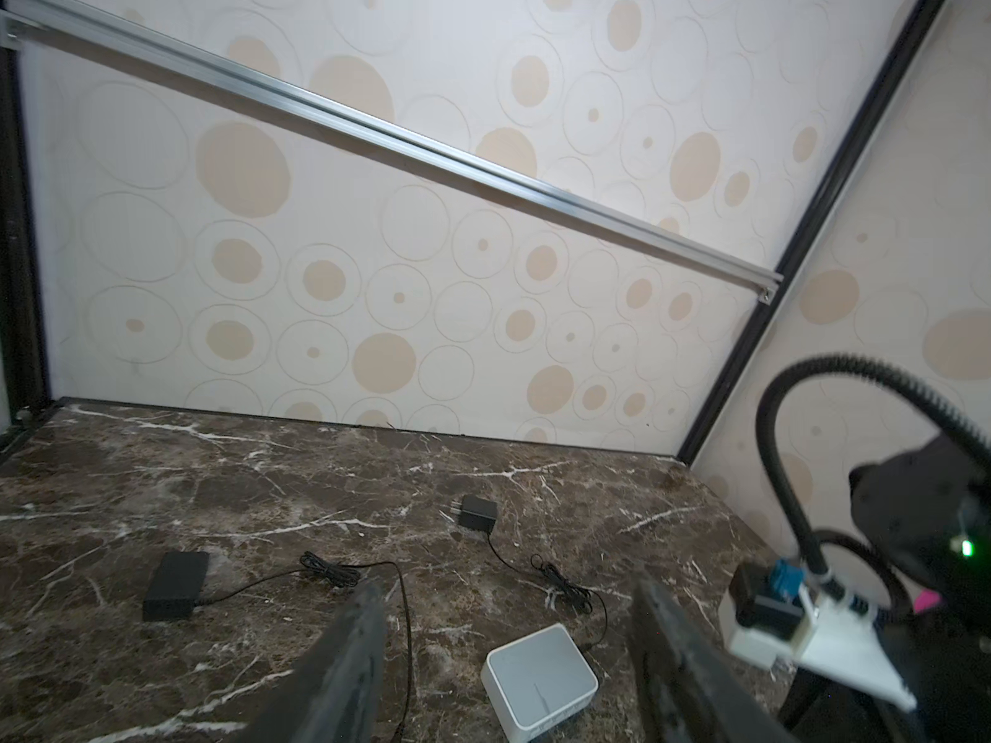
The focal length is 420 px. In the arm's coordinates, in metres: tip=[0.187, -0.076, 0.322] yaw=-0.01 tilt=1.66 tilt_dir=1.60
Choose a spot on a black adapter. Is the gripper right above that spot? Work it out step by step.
Black adapter: pixel (175, 586)
Going straight down, the gripper lands: below the image
Gap right in the image ≈ -0.202 m
Gap up in the image ≈ 0.210 m
Image right, in the arm's axes = (cos(yaw), sin(yaw)) = (cos(-0.01), sin(-0.01)) = (1.000, -0.010)
Image up, in the arm's axes = (-sin(yaw), cos(yaw)) = (0.010, 1.000)
Move = gap right · image right + gap up · image up = -0.202 · (1.000, -0.010) + 0.210 · (0.010, 1.000) = (-0.200, 0.212) m
New position = tip + move = (0.187, -0.076) + (-0.200, 0.212) = (-0.013, 0.136) m
Distance to move = √((-0.200)² + 0.212²) = 0.291 m
Lined up (within 0.02 m)? 0.291 ≥ 0.02, so no
